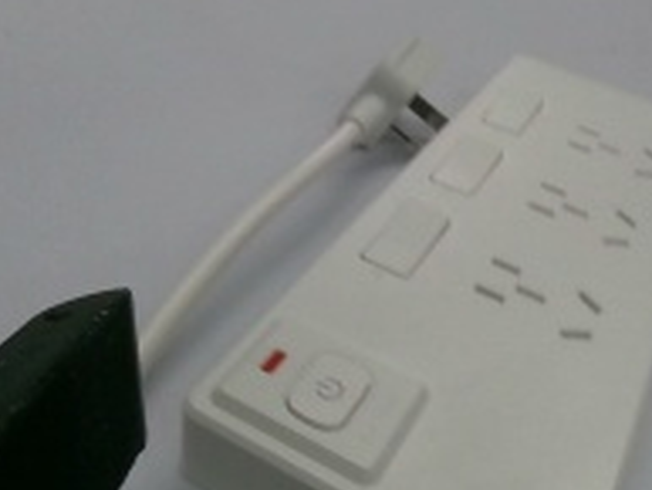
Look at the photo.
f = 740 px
Prompt: Find the strip. Give the pixel, then the depth in centimetres.
Response: <528, 282>, 19 cm

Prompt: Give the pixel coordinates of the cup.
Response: no cup visible

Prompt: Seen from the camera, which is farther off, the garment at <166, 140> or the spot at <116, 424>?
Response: garment not found

